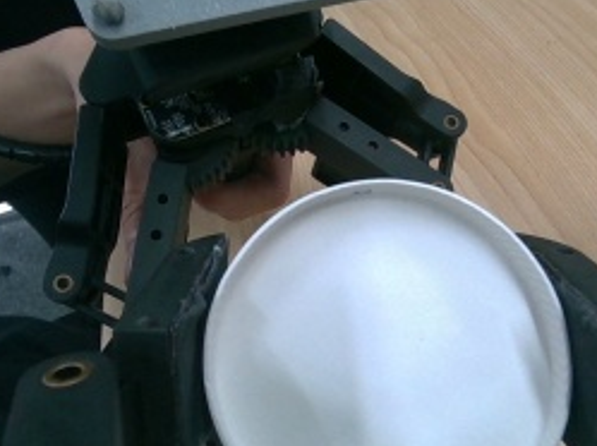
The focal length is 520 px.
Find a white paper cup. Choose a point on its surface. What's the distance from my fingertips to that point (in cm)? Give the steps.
Where the fingertips would meet: at (363, 272), depth ≈ 11.2 cm
White paper cup: at (389, 358), depth ≈ 7.5 cm
Forward = object depth − fingertip depth = 7.5 − 11.2 = -3.7 cm
Right of the fingertips ≈ 0.1 cm
Down from the fingertips ≈ 1.0 cm
Distance = √(forward² + right² + down²) = √((-3.7)² + 0.1² + 1.0²) = 3.8 cm
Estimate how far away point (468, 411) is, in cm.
7.4
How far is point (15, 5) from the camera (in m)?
0.365
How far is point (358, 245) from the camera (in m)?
0.078
